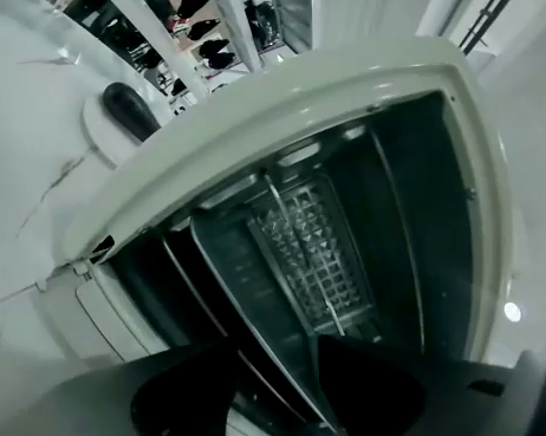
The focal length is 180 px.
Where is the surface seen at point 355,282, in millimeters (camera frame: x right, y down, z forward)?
(166, 127, 321)

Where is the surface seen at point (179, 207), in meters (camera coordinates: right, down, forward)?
(-0.052, -0.007, 0.094)

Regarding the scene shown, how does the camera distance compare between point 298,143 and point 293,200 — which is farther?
point 293,200

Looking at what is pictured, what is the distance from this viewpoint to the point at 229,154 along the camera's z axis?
0.228 feet

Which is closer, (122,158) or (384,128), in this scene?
(384,128)

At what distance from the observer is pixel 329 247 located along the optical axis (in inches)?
12.49

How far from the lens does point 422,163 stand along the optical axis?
0.309 ft

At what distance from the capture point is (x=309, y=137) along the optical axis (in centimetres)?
8.3

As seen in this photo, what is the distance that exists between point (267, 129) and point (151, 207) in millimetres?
59

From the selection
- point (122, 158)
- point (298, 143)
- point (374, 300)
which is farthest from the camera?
point (374, 300)

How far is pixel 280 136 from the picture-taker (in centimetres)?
7.0

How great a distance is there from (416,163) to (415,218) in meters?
0.04

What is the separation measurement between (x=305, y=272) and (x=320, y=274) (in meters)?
0.03

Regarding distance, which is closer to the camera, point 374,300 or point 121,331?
point 121,331

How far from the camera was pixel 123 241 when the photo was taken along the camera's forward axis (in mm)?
78

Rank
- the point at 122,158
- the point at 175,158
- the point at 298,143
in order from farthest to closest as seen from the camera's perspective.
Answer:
the point at 122,158 → the point at 298,143 → the point at 175,158

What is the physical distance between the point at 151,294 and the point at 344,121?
0.16m

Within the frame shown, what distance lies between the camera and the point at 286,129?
0.225 ft

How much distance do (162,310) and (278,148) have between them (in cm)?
13.1

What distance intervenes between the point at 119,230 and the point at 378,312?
16.01 inches

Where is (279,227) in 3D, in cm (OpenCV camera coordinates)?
(1.1, 1.7, 31.8)

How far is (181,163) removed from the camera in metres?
0.07

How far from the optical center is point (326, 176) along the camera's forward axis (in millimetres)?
299
